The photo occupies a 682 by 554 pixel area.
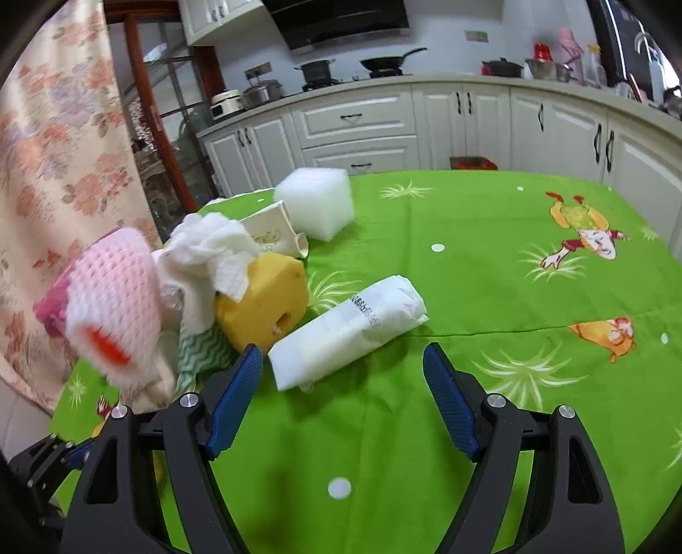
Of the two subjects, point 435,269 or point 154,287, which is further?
point 435,269

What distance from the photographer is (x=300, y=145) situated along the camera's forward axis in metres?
1.513

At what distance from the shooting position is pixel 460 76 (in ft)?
3.268

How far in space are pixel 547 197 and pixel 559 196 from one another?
0.087 ft

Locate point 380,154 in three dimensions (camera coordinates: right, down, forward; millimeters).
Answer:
(232, -773, 1460)

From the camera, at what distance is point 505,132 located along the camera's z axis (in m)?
1.135

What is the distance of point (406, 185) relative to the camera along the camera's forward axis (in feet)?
1.087

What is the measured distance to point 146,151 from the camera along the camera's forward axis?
1360mm

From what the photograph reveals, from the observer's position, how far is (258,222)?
226mm

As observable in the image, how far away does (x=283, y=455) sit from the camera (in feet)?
0.392

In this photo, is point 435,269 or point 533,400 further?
point 435,269

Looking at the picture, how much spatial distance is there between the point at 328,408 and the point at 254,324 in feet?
0.214

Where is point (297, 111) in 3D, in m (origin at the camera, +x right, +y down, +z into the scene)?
(-0.278, -1.050, 1.358)

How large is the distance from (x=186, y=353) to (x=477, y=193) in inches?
13.36

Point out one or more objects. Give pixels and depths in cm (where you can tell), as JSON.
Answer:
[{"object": "white foam cube", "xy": [317, 204], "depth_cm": 23.6}, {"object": "flowered curtain", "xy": [55, 162]}, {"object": "yellow sponge", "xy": [264, 298], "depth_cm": 15.1}, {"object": "white wrapped packet", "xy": [349, 330], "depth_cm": 14.0}, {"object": "pink net", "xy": [113, 298]}]

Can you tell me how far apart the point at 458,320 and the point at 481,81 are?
1.547 m

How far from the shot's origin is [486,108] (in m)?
1.077
